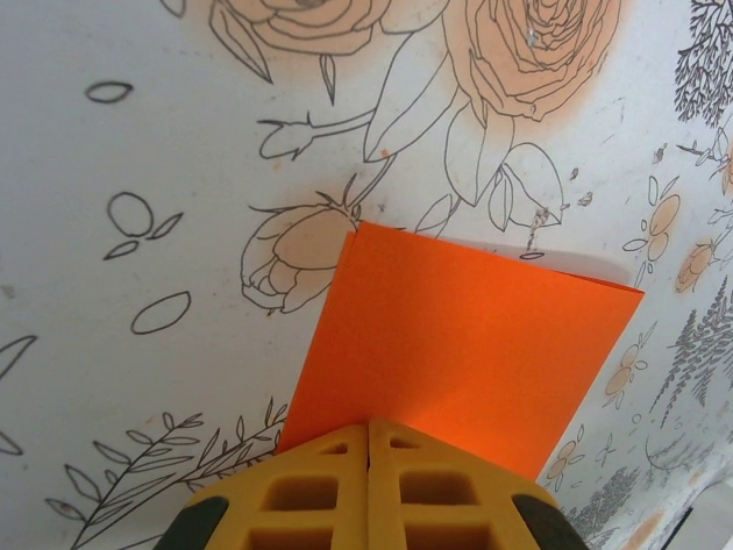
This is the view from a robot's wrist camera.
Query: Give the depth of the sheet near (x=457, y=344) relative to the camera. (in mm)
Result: 95mm
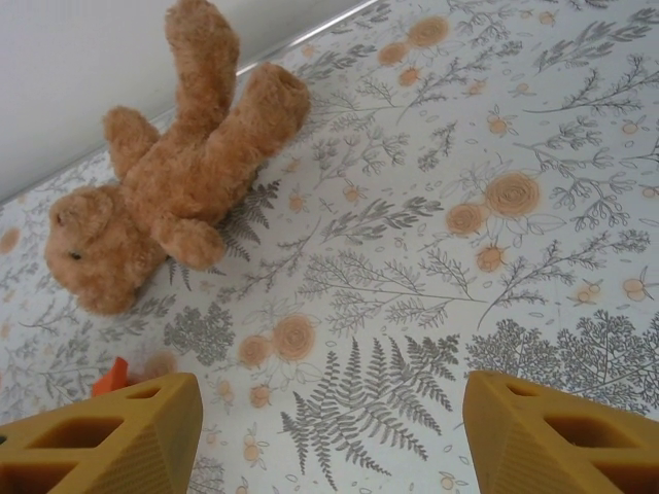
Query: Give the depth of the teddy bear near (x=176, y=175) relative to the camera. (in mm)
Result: 367mm
